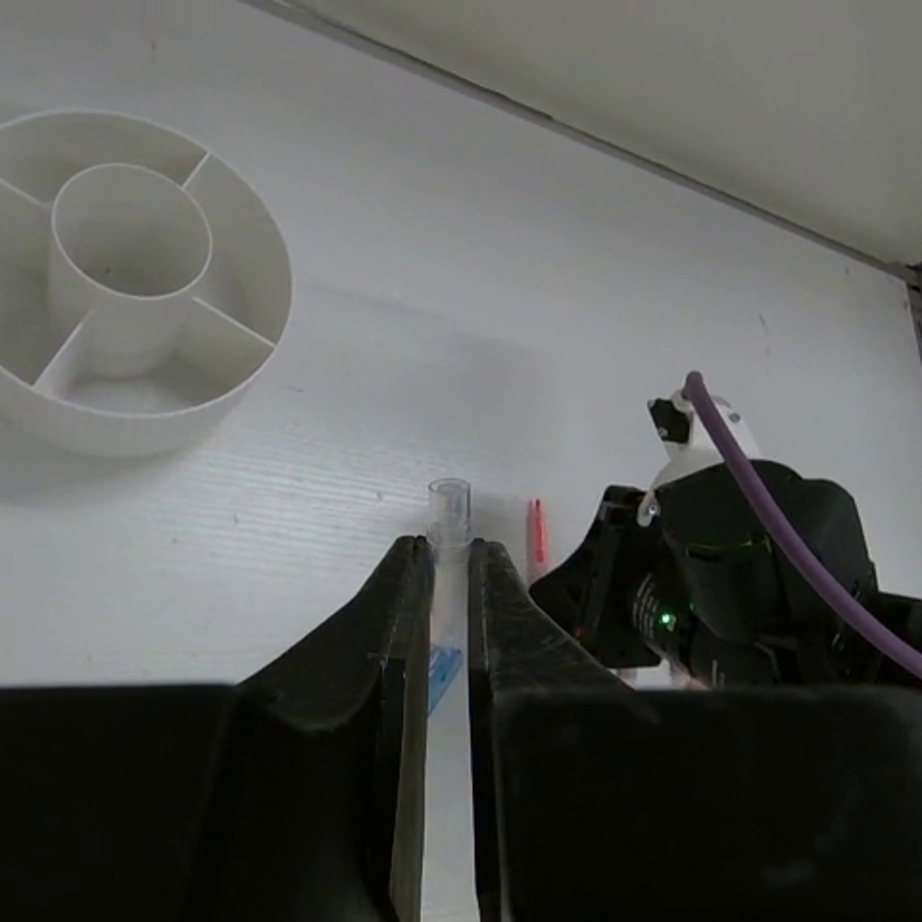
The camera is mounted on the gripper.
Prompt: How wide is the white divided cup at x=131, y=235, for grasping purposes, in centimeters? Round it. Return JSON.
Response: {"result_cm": 6}

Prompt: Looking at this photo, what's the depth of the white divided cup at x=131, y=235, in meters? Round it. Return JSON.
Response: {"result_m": 0.35}

